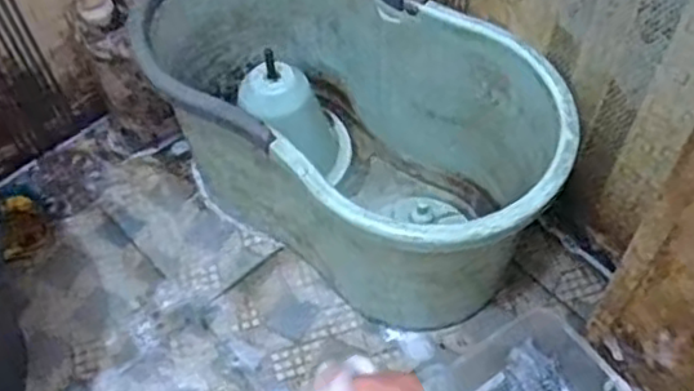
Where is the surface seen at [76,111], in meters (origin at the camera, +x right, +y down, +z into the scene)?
(-0.274, -0.085, 0.807)

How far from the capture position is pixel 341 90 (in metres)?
0.81

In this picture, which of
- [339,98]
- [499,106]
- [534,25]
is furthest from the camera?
[339,98]

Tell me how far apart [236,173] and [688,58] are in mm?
368

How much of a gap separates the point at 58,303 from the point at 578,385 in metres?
0.46

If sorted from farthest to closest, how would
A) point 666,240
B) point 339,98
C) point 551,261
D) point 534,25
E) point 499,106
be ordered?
point 339,98
point 551,261
point 499,106
point 534,25
point 666,240

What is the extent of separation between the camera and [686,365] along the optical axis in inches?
21.25

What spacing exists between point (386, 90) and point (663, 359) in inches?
13.58

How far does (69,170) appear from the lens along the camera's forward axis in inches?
31.77

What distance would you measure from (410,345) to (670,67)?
31.8 cm

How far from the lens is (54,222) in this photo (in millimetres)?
769

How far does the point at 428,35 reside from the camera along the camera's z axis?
665mm

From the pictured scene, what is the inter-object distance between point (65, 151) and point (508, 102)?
0.46 meters

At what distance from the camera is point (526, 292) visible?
2.364 feet

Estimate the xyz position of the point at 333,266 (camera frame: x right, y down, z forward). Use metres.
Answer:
(-0.012, 0.062, 0.693)

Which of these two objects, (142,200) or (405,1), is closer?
(405,1)

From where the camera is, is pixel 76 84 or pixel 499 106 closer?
pixel 499 106

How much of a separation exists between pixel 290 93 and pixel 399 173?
15.0 cm

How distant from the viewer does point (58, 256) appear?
749mm

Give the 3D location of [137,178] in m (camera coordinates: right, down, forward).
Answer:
(-0.211, -0.017, 0.801)

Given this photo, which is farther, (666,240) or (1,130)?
(1,130)

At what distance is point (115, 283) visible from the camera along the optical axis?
2.414 feet

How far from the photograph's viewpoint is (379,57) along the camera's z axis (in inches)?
28.42
